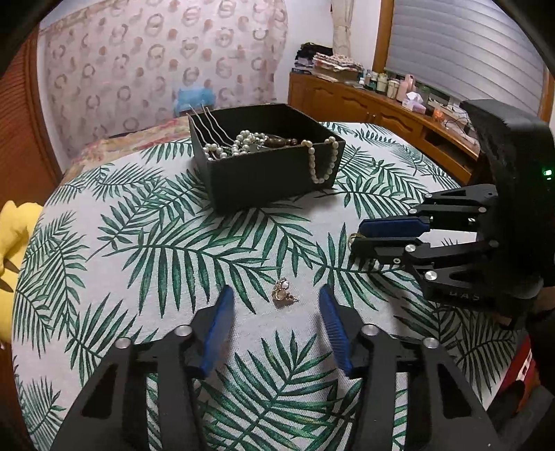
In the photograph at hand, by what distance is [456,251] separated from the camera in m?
0.096

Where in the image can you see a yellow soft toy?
(14, 236)

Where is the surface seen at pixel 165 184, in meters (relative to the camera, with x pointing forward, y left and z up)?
(0.209, 0.124, 0.057)

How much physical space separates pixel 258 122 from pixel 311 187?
4.83 inches

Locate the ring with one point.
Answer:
(354,236)

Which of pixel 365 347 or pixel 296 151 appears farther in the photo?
pixel 296 151

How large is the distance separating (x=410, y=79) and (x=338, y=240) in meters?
1.611

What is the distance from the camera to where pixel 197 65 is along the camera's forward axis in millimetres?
1352

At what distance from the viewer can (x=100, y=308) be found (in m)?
0.114

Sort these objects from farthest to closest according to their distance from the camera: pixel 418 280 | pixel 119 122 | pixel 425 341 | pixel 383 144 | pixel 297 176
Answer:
pixel 119 122
pixel 383 144
pixel 297 176
pixel 418 280
pixel 425 341

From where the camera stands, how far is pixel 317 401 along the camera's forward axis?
96mm

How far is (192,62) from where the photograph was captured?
4.293 ft

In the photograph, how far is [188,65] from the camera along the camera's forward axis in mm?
1311

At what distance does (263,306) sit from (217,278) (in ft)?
0.126

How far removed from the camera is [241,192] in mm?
171

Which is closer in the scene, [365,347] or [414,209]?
[365,347]

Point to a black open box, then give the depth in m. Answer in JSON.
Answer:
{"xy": [267, 180], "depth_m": 0.174}

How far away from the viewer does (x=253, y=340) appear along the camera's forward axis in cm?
12.0

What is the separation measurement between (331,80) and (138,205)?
1.809m

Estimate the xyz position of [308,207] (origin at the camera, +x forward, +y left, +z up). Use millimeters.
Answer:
(200, -29, 27)
